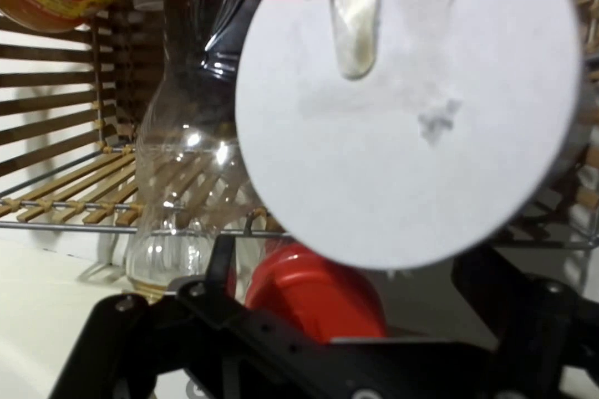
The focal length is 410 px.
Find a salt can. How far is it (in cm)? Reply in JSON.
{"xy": [406, 139], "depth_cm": 9.0}
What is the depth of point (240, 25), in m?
0.18
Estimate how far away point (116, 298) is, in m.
0.11
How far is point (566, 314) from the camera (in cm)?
9.9
